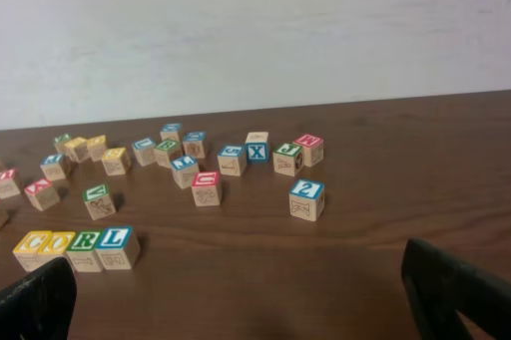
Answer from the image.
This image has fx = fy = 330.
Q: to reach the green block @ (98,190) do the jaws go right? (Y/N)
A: N.
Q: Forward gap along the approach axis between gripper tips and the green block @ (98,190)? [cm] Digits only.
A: 27.5
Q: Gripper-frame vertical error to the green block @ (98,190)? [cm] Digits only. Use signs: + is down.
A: 13.1
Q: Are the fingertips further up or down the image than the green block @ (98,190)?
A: Down.
